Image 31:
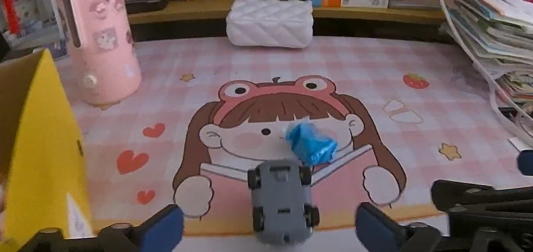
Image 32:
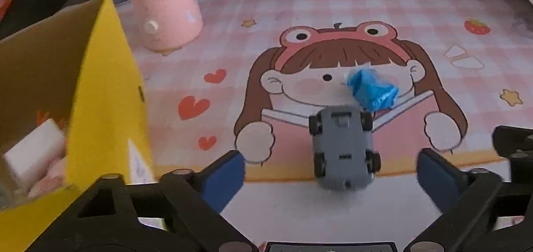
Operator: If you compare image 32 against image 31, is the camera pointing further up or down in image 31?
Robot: Up.
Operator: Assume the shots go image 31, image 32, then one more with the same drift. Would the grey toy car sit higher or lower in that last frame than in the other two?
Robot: Higher.
